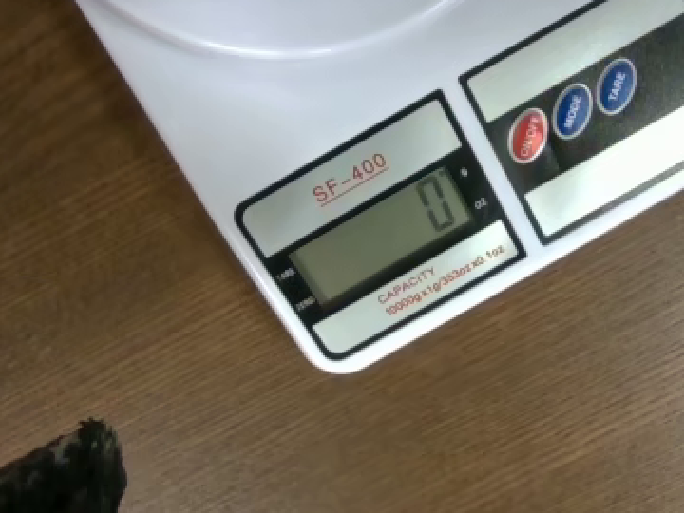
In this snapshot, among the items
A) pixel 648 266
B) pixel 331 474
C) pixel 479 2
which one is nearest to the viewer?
pixel 479 2

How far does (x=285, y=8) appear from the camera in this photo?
0.492ft

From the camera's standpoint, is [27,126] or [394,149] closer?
[394,149]

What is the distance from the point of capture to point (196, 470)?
217 millimetres

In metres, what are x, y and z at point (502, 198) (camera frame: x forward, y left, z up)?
(0.177, -0.047, 0.017)

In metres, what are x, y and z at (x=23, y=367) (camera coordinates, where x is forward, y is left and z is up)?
(0.216, 0.103, -0.036)

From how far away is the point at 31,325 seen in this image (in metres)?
0.213

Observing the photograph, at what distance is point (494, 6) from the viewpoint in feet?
0.532

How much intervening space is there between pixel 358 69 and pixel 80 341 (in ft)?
0.415

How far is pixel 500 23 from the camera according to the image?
0.163 m

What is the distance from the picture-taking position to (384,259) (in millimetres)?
182

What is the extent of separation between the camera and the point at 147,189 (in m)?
0.203

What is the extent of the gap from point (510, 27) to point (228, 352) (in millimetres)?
133

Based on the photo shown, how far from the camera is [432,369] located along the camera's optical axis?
206 millimetres

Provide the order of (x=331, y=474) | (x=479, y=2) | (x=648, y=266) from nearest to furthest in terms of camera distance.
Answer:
1. (x=479, y=2)
2. (x=648, y=266)
3. (x=331, y=474)

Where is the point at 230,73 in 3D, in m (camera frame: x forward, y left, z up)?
(0.168, 0.029, 0.049)

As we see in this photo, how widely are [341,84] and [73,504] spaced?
117mm

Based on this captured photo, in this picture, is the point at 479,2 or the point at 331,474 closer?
the point at 479,2

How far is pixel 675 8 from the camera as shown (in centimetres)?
16.1

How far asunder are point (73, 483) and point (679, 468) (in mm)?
197

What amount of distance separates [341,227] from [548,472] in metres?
0.114

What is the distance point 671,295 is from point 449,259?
3.17 inches

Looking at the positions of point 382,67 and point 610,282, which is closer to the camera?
point 382,67
